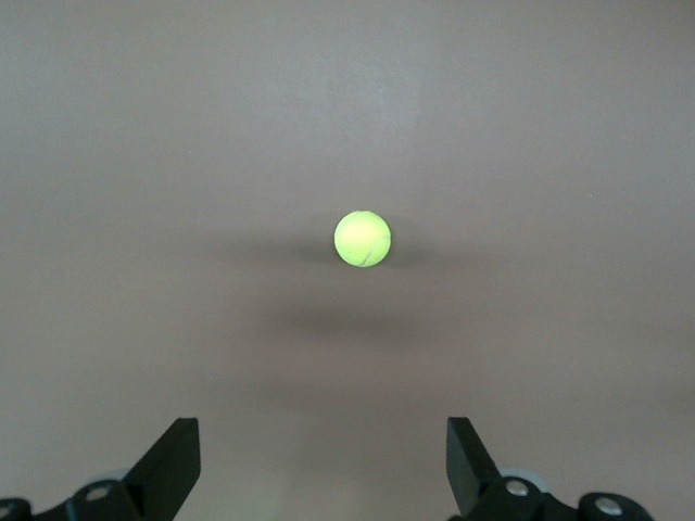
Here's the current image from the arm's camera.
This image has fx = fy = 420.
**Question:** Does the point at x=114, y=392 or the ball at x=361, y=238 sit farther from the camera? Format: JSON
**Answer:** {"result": "point at x=114, y=392"}

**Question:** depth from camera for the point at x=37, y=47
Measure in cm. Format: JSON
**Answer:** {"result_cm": 47.8}

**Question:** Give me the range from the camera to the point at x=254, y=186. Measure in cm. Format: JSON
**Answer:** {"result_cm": 51.2}

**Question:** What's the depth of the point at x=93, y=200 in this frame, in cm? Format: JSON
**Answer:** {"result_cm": 51.9}

